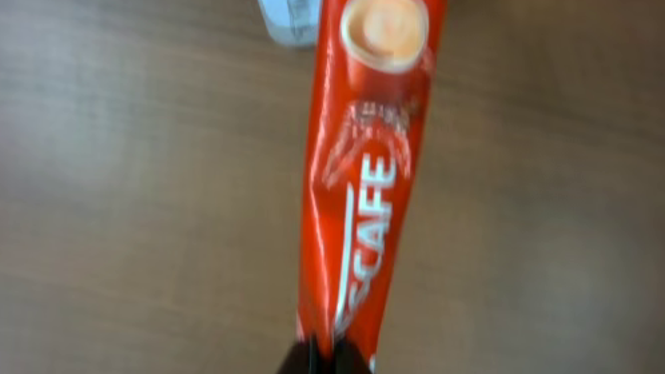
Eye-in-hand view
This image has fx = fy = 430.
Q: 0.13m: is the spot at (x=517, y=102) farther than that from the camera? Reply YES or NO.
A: YES
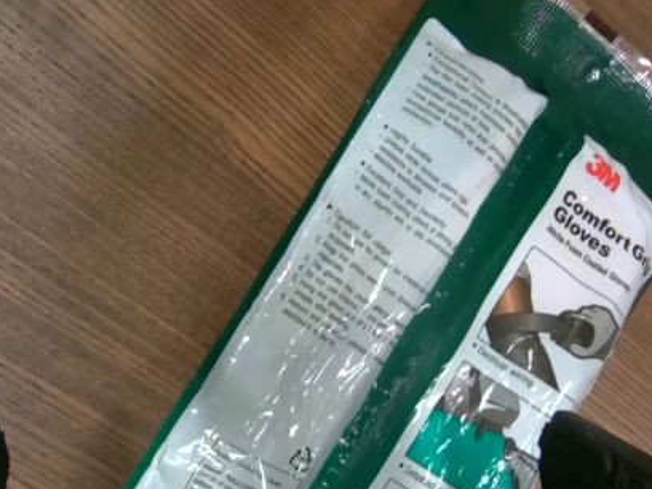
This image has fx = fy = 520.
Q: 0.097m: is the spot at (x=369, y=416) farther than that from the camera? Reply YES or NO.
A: YES
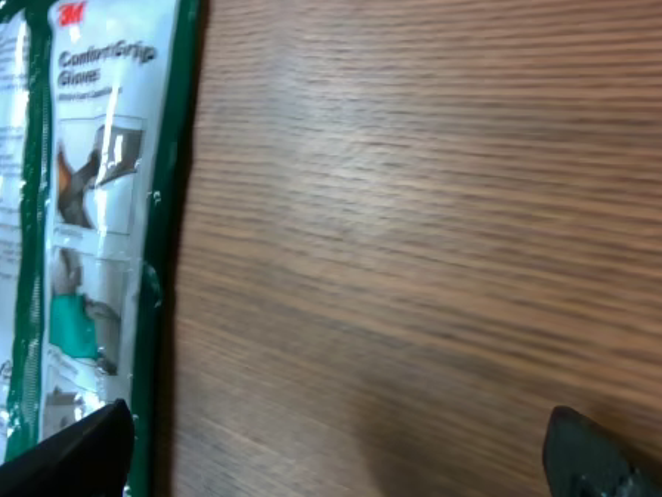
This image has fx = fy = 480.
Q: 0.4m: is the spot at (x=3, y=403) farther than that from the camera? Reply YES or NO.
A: NO
